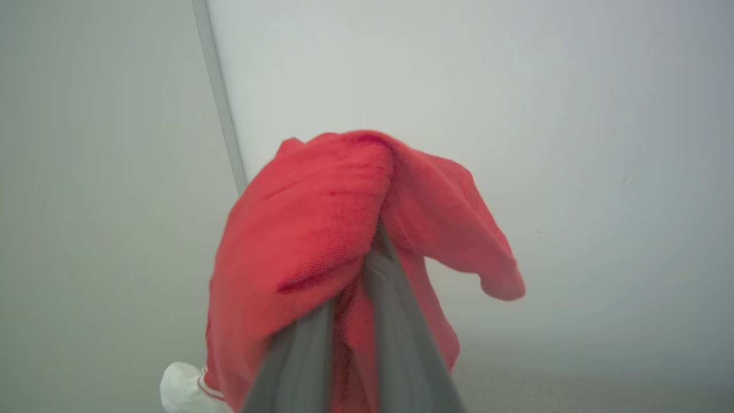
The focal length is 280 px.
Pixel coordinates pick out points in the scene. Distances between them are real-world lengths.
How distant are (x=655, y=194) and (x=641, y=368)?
12.82 inches

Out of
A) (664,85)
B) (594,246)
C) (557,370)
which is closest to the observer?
(664,85)

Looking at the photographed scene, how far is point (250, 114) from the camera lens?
0.535 meters

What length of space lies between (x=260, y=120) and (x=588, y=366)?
76.3 cm

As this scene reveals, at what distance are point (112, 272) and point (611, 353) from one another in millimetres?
812

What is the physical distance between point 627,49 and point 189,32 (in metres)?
0.660

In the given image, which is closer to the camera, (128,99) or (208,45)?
(128,99)

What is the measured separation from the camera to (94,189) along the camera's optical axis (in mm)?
357

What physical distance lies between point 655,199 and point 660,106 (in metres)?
0.135

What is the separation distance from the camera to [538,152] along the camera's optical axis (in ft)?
1.398

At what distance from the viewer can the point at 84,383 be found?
34.2cm

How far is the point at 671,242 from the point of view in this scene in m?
0.406

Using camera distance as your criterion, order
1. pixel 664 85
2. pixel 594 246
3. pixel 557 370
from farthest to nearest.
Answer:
1. pixel 557 370
2. pixel 594 246
3. pixel 664 85

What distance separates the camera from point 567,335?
19.37 inches

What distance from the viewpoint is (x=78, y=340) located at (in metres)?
0.337

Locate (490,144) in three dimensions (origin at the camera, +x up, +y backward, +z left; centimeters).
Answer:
(8.5, -44.1, -19.6)

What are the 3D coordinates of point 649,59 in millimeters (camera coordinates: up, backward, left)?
(185, -355, -380)

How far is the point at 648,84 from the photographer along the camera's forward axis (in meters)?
0.363

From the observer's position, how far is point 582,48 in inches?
14.65

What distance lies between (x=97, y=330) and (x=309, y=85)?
47.5 cm

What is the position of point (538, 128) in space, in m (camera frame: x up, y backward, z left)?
(0.104, -0.416, -0.259)

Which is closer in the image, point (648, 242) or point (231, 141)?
point (648, 242)
